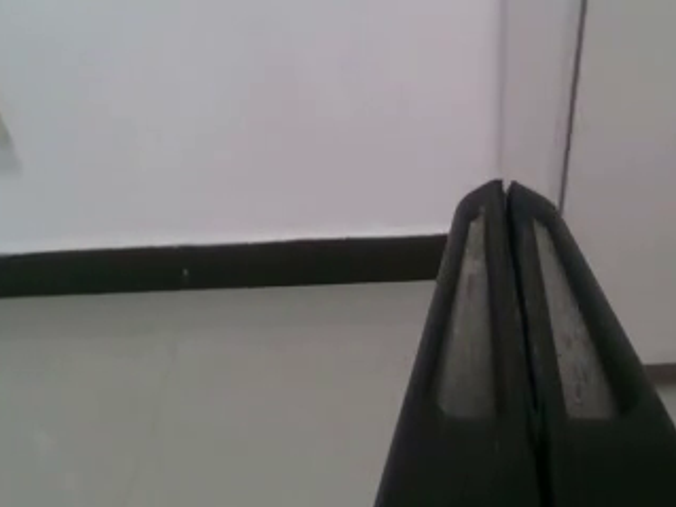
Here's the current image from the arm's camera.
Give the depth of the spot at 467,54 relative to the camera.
Around 53.0 centimetres
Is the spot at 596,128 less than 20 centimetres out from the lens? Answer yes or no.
No
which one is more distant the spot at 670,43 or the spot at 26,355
The spot at 26,355
